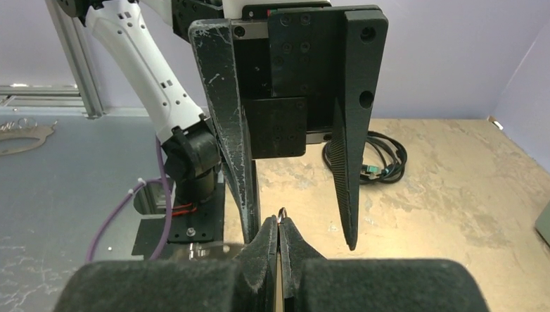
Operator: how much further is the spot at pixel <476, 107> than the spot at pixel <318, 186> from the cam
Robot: Just about 249 millimeters.
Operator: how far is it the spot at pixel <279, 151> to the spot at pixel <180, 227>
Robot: Somewhere around 328 millimeters.
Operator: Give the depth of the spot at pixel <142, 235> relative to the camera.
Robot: Close to 471 millimeters.
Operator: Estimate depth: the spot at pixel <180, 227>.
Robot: I'd estimate 481 millimeters.
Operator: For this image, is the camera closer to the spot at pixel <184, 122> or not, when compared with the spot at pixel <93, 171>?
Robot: Yes
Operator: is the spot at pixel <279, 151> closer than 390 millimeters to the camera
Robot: Yes
